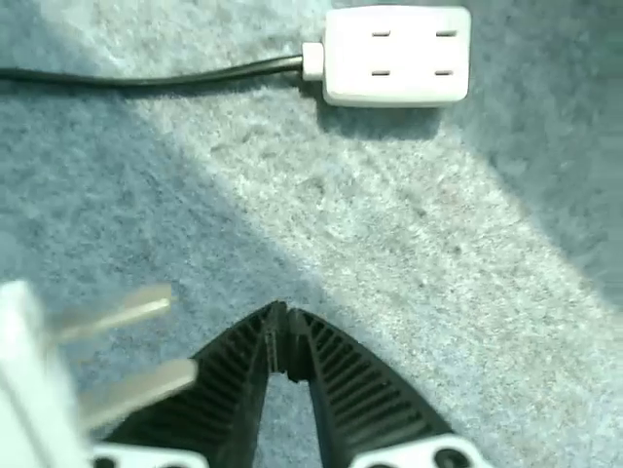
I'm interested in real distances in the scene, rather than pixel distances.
distance the spot at pixel (450, 213) and the spot at pixel (389, 223)
No need to be exact.

1 inch

What's the distance from my viewpoint to the outlet socket located at (397, 57)?
[A] 6 inches
[B] 4 inches

[A] 6 inches

The spot at pixel (153, 46) from the outlet socket located at (397, 57), distance?
[A] 3 inches
[B] 5 inches

[A] 3 inches

The spot at pixel (554, 444) is how far from the camera?
[A] 8 inches
[B] 4 inches
[C] 2 inches
[D] 16 inches

[A] 8 inches

Estimate the distance that separates the spot at pixel (410, 343) and the spot at pixel (554, 444).
[A] 4 inches
[B] 13 inches
[C] 7 inches

[A] 4 inches

What depth would a depth sensor at the camera report for the spot at pixel (389, 223)?
[A] 17 inches
[B] 7 inches
[C] 11 inches

[B] 7 inches

Measure the spot at pixel (42, 134) to the spot at pixel (542, 214), straight line.
[A] 14 inches
[B] 25 inches
[C] 4 inches
[D] 8 inches

[D] 8 inches

